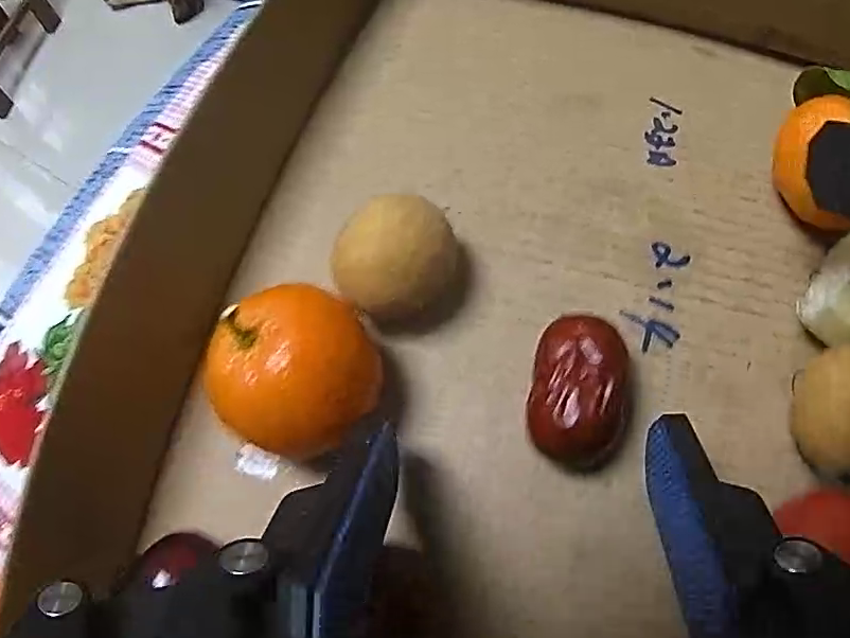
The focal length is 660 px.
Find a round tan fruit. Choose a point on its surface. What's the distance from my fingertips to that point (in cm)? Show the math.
Where the fingertips would meet: pixel (518, 433), depth ≈ 13.1 cm
Round tan fruit: pixel (395, 249), depth ≈ 13.4 cm
Ahead = object depth - fingertip depth = 13.4 - 13.1 = 0.3 cm
Right of the fingertips ≈ -2.5 cm
Down from the fingertips ≈ -3.7 cm
Total distance = √(ahead² + right² + down²) = √(0.3² + (-2.5)² + (-3.7)²) = 4.5 cm
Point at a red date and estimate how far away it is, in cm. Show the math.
Position in the image: (579, 392)
Opposite edges: (566, 464), (594, 316)
Apparent size = √((594 - 566)² + (464 - 316)²) = 151 px
Real size ≈ 3.0 cm
Distance from the camera = focal length · real size / apparent size = 660 · 3.0 / 151 = 13.1 cm
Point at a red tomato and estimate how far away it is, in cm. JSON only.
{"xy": [837, 521], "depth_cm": 10.3}
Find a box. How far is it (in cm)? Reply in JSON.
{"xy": [484, 53], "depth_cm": 18.4}
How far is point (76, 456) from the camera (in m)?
0.109
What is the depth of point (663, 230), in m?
0.158
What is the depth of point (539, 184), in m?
0.164
